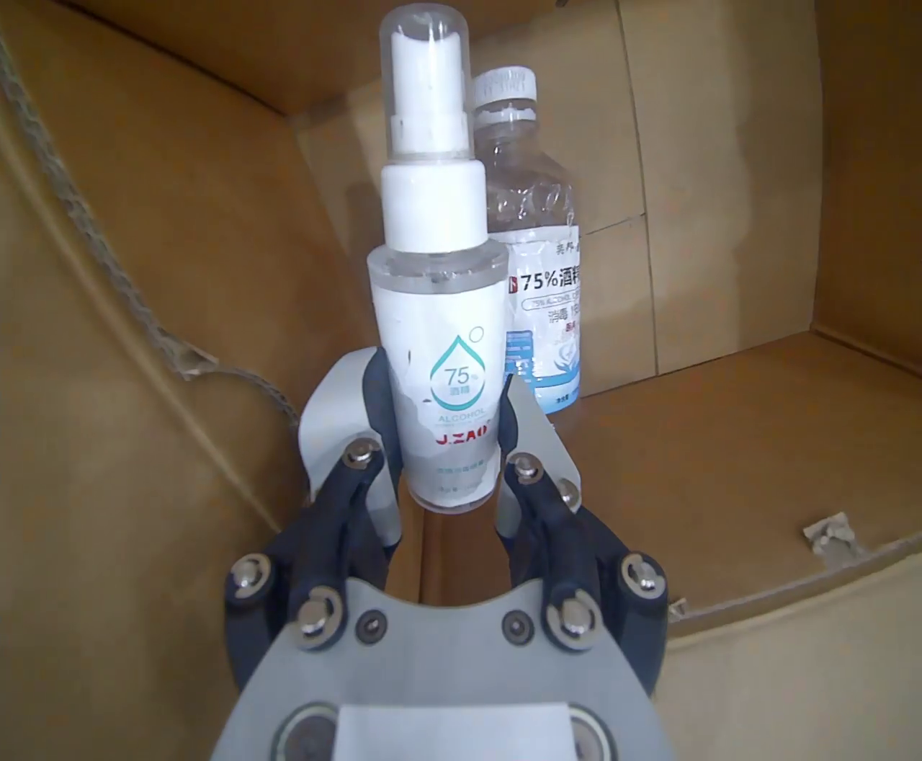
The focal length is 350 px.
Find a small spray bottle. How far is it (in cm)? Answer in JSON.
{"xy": [436, 273], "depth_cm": 8.7}
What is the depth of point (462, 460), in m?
0.118
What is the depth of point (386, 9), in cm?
11.6
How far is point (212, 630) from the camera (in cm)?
7.4
